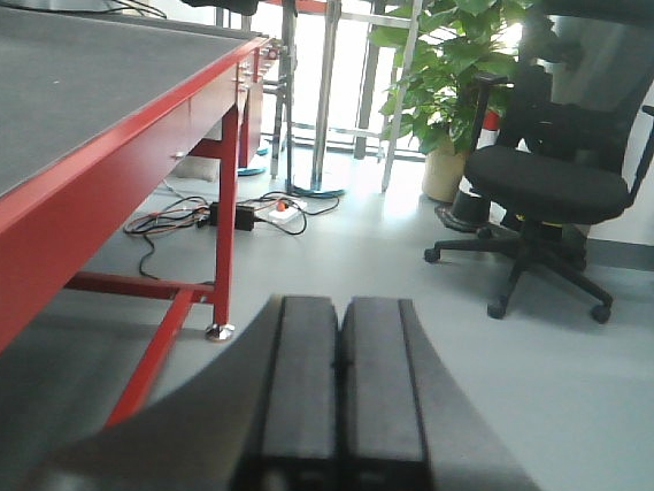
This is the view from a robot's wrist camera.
The photo places the point at (452, 338) at a depth of 5.6 feet.
From the look of it, the plant pot @ (444, 175) is 8.8 feet from the camera.
The depth of the point at (452, 335) exceeds that of the point at (135, 436) by 5.4 feet.
The distance of the point at (227, 227) from the plant pot @ (444, 175) is about 4.9 feet.
